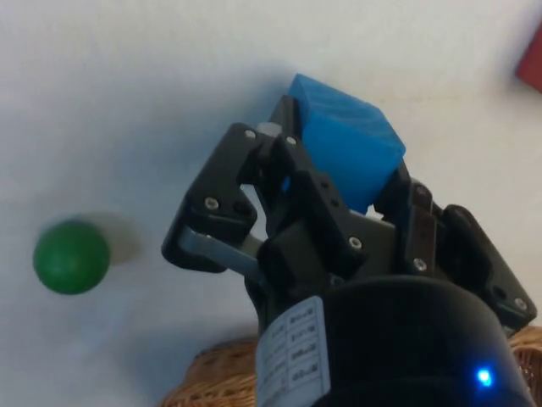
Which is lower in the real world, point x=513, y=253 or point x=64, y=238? Point x=513, y=253.
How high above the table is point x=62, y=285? 41 millimetres.
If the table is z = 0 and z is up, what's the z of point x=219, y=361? 22 millimetres.
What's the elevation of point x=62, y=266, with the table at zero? 39 millimetres.
